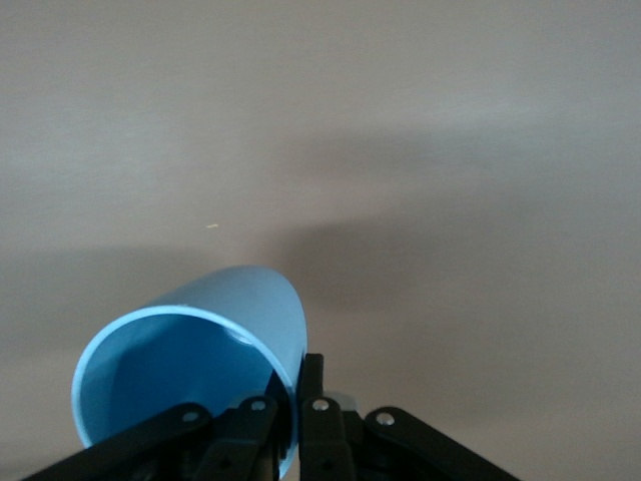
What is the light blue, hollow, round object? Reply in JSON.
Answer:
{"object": "cup"}
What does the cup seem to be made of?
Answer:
Plastic, it seems
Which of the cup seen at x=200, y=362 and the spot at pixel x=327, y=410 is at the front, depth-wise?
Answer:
The spot at pixel x=327, y=410.
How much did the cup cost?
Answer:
Can't tell from the photo
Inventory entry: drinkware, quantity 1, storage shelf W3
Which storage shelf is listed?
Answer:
The listed storage shelf is W3.
